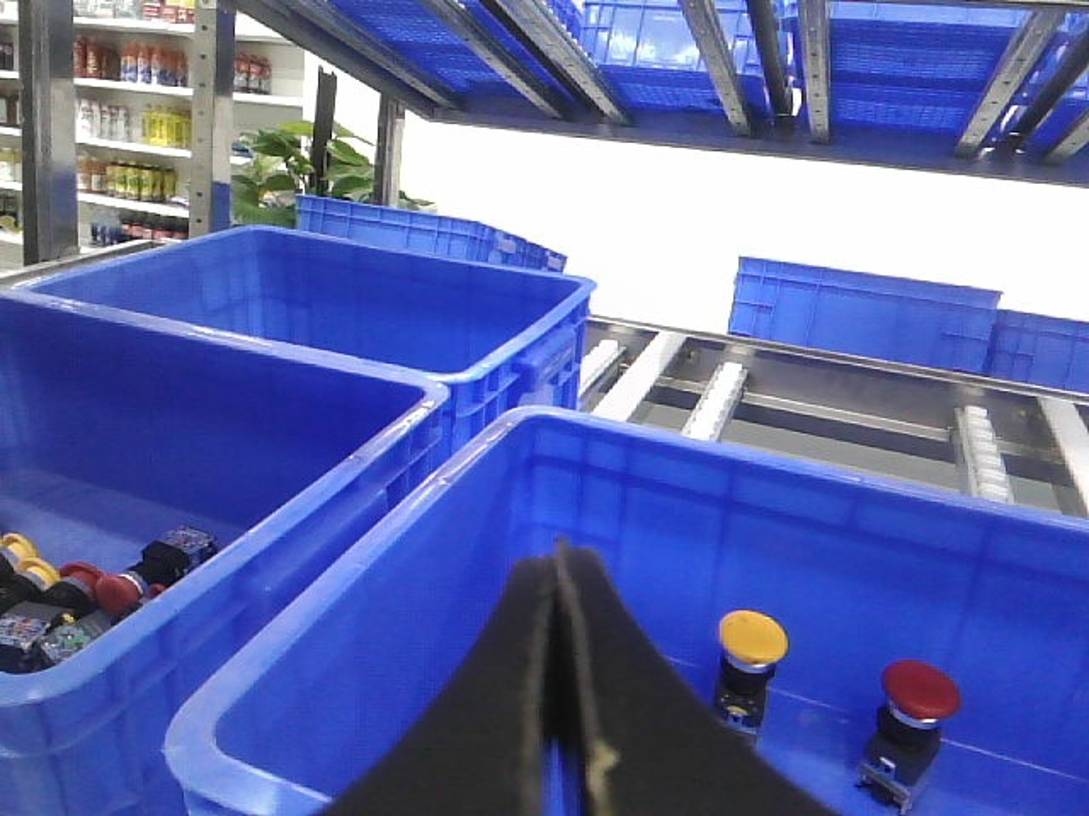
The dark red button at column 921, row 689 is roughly 3.5 cm across.
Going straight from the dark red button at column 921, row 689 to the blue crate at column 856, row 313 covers 71.4 cm.
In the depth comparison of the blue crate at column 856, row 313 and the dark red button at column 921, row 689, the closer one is the dark red button.
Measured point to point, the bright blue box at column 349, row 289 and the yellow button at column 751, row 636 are 55.6 cm apart.
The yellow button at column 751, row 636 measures 3.5 cm across.
